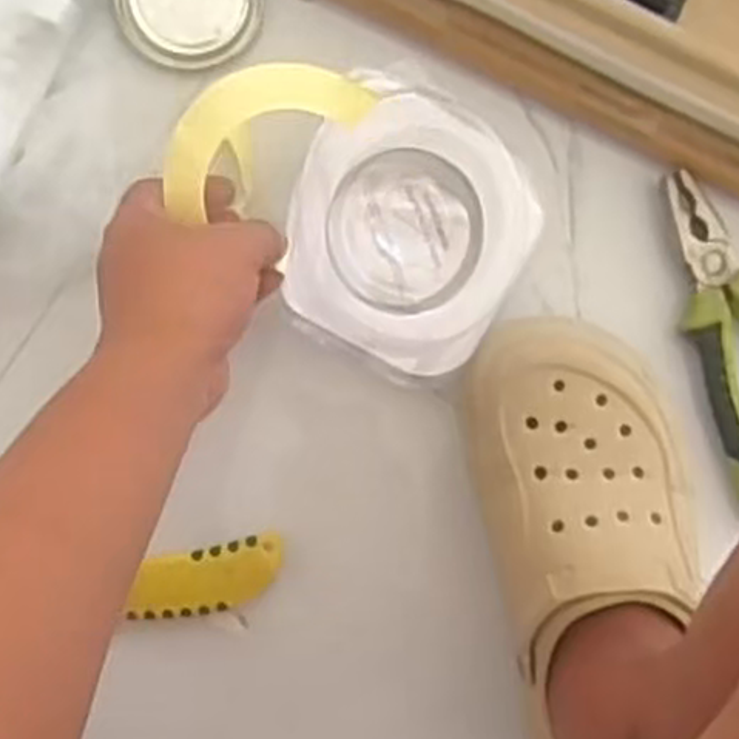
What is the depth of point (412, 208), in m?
0.579
